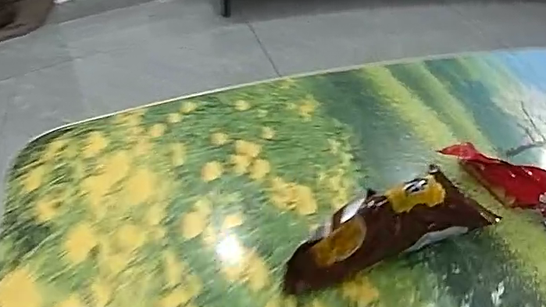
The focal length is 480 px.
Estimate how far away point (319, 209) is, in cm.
26.7
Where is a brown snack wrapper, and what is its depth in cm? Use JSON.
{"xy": [383, 233], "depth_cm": 22.4}
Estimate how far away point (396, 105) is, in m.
0.344
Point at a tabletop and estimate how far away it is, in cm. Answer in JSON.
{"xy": [101, 243], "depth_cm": 23.9}
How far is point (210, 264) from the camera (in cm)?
23.5
